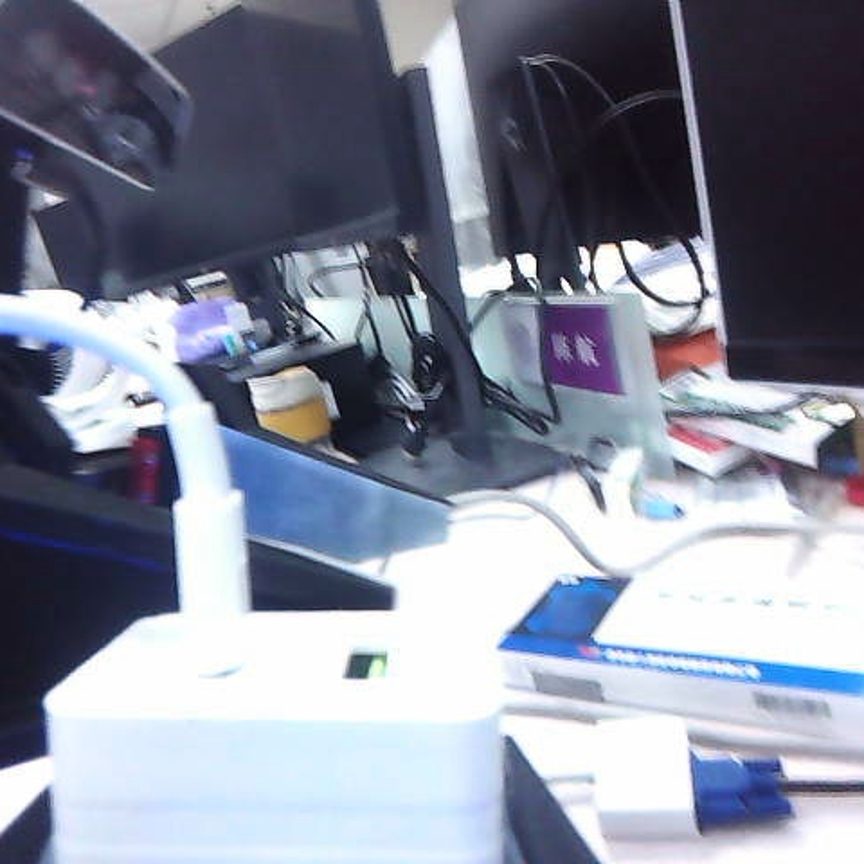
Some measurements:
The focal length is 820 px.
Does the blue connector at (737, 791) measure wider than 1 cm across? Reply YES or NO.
YES.
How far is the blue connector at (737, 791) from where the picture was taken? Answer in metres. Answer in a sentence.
Seen from the camera, the blue connector at (737, 791) lies at a depth of 0.334 m.
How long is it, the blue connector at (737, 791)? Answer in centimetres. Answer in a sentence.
The longest measurement of the blue connector at (737, 791) is around 3.5 cm.
